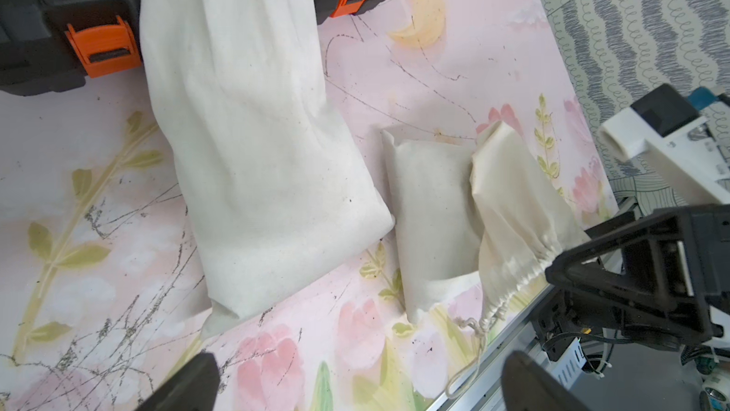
The gripper's remaining advance to be level with the cloth seen at (280, 195) is 12.3cm.
For alignment with the cloth seen at (280, 195), the direction of travel is left.
The end effector reaches the orange latch seen at (104, 44) with its fingertips after moving 17.2cm to the left, 7.7cm up and 16.7cm forward.
